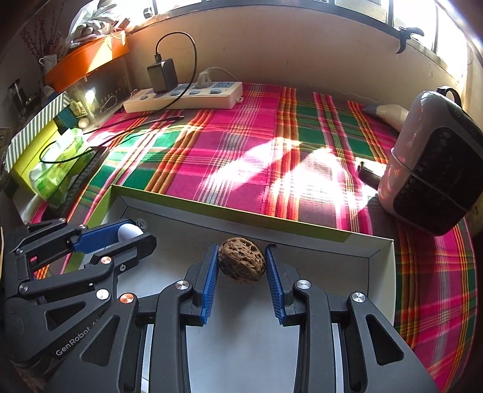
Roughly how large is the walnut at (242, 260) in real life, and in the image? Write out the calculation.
Physical size ~ 3.1 cm
Edge pixels: (220, 246), (262, 274)
Apparent size = sqrt((262 - 220)**2 + (274 - 246)**2) = 50 px
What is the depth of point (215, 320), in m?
0.110
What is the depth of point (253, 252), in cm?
10.7
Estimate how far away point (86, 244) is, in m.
0.101
